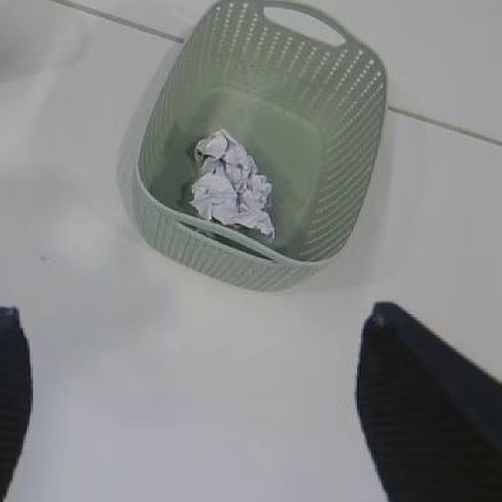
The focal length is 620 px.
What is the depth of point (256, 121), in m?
0.540
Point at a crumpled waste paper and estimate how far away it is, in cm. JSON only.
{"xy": [233, 181], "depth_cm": 45.7}
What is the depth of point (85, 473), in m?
0.384
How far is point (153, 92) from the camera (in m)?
0.538
